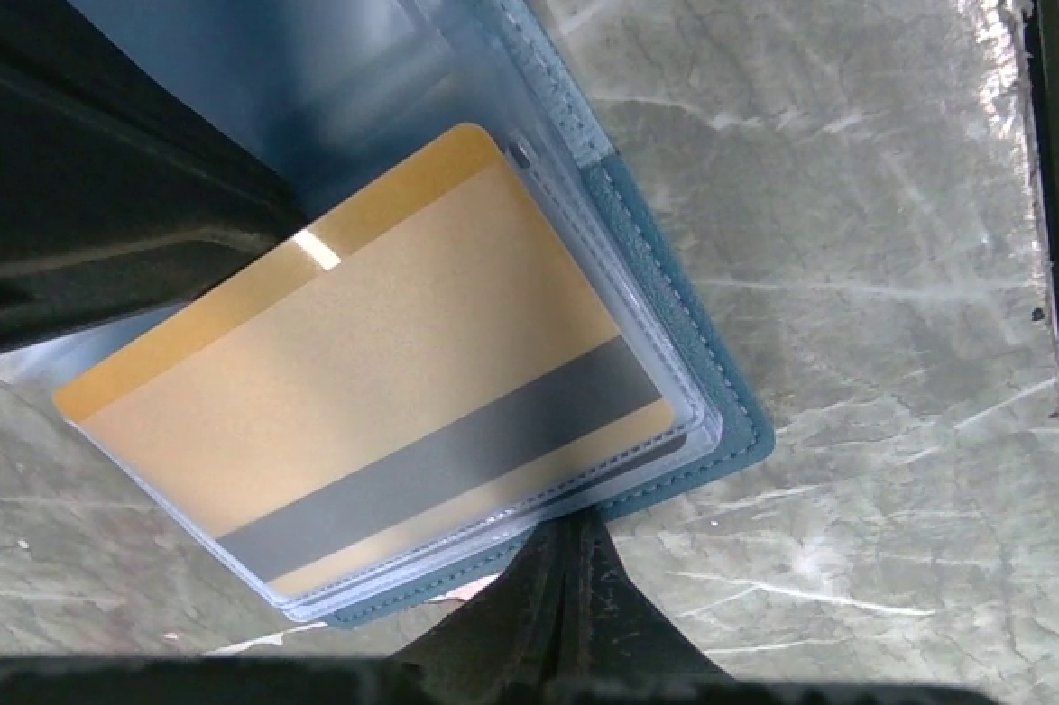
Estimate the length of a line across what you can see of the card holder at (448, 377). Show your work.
Real span ~ 8.7 cm
Edges: (90, 368), (611, 149)
Apparent span = sqrt((611 - 90)**2 + (368 - 149)**2) = 565 px
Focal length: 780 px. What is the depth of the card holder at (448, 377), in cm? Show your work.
Distance = focal length * real span / apparent span = 780 * 8.7 / 565 = 12.0 cm
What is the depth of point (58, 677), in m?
0.033
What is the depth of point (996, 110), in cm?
10.5
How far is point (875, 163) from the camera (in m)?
0.110
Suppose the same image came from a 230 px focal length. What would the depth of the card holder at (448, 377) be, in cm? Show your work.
Distance = focal length * real span / apparent span = 230 * 8.7 / 565 = 3.5 cm
